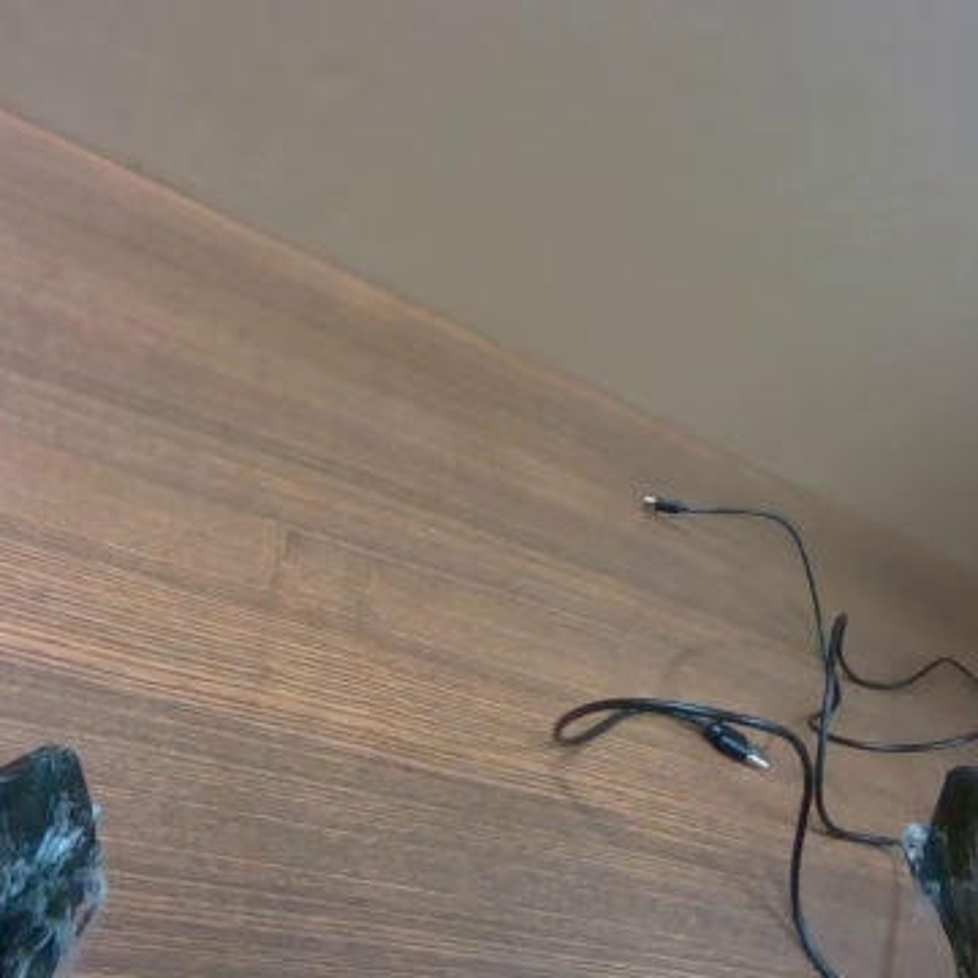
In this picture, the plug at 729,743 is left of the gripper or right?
Right
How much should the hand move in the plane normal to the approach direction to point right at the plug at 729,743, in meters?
0.099 meters right, then 0.221 meters down
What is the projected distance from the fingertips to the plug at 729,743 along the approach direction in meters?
0.255 meters
